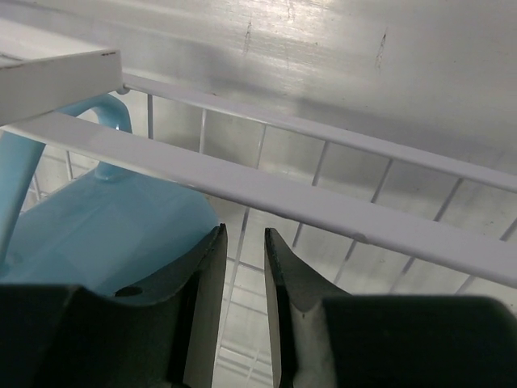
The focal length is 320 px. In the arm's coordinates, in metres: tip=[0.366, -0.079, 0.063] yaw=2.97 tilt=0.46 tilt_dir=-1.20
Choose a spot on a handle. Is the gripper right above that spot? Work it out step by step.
Handle: at (20, 153)
Going straight down, the gripper lands at: (271, 184)
Offset right in the picture ≈ -0.048 m
Offset up in the picture ≈ 0.056 m
Picture right, in the arm's axes = (cos(yaw), sin(yaw)) = (cos(2.97), sin(2.97)) = (-0.985, 0.171)
Picture up, in the arm's axes = (-sin(yaw), cos(yaw)) = (-0.171, -0.985)
Move = offset right · picture right + offset up · picture up = -0.048 · (-0.985, 0.171) + 0.056 · (-0.171, -0.985) = (0.038, -0.063) m
New position = tip + move = (0.366, -0.079) + (0.038, -0.063) = (0.404, -0.142) m
Length of the move = √(0.038² + (-0.063)²) = 0.074 m
Lined up (within 0.02 m)? 0.074 ≥ 0.02, so no
